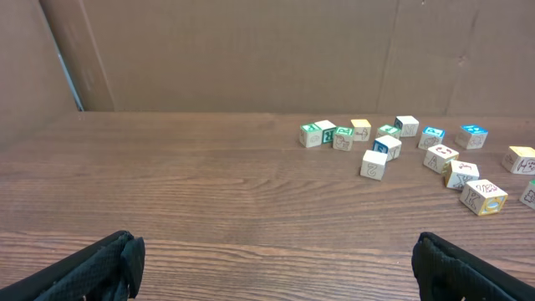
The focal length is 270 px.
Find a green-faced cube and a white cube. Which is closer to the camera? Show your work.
Green-faced cube: pixel (343, 142), depth: about 46.2 cm
White cube: pixel (374, 159), depth: about 38.6 cm
Compare the depths: 38.6 < 46.2
Closer: white cube
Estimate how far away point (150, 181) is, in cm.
40.8
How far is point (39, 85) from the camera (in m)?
0.602
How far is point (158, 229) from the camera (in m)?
0.324
